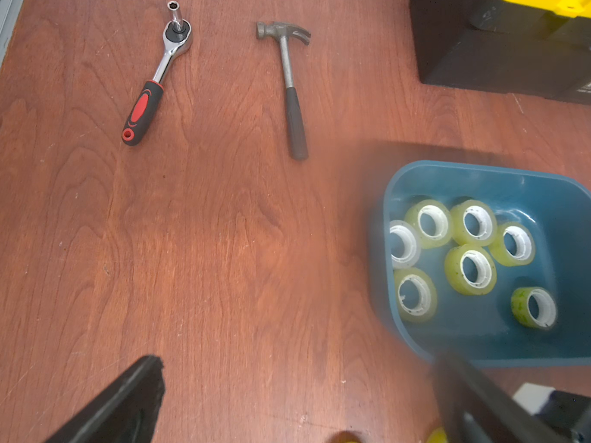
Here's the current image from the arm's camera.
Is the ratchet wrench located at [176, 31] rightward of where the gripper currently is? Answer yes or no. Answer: no
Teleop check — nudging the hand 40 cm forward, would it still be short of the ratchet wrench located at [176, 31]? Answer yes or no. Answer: no
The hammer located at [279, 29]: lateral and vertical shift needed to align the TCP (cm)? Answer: left: 2.6 cm, up: 9.9 cm
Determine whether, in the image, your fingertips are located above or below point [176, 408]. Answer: above
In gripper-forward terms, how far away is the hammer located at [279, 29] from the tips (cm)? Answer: 33.9 cm
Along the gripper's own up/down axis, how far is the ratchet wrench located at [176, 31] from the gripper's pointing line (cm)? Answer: up: 9.6 cm
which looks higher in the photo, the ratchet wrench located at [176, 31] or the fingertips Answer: the ratchet wrench located at [176, 31]
